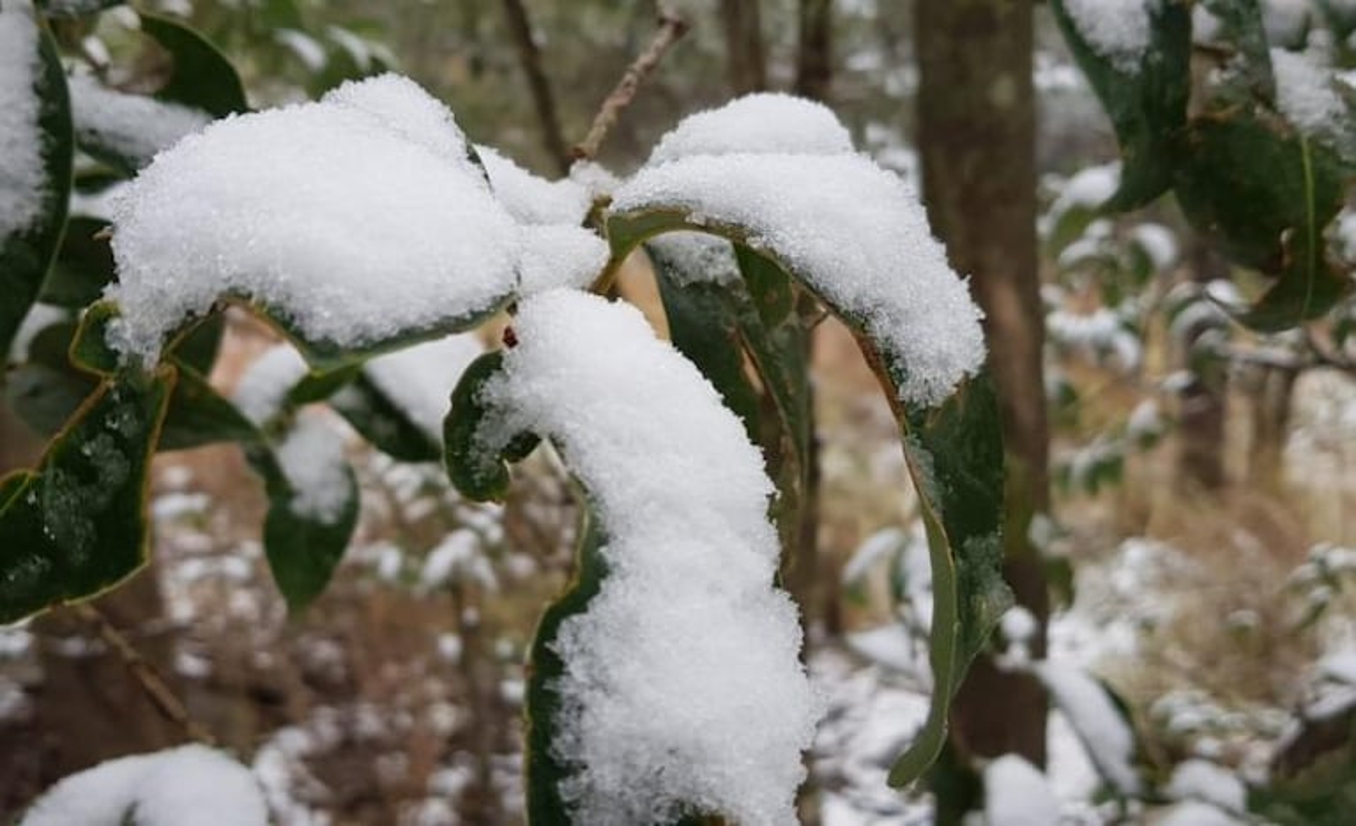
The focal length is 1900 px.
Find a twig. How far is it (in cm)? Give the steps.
Location: (630, 84)
Opposite edges: (578, 160), (678, 16)
Size in pixels = √((678 − 578)² + (160 − 16)²) = 175 px
Physical size ≈ 3.1 cm
Distance = focal length × physical size ÷ size in pixels = 1900 × 3.1 ÷ 175 = 33.7 cm
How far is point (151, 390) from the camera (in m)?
0.278
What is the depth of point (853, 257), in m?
0.258
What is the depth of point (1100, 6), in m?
0.363
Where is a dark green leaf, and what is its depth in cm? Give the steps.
Location: (465, 439)
Opposite edges: (472, 361), (483, 501)
Size in pixels = √((483 − 472)² + (501 − 361)²) = 140 px
Physical size ≈ 2.0 cm
Distance = focal length × physical size ÷ size in pixels = 1900 × 2.0 ÷ 140 = 27.1 cm
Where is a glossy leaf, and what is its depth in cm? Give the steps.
Location: (937, 478)
Opposite edges: (683, 213), (990, 632)
Size in pixels = √((990 − 683)² + (632 − 213)²) = 519 px
Physical size ≈ 7.2 cm
Distance = focal length × physical size ÷ size in pixels = 1900 × 7.2 ÷ 519 = 26.4 cm
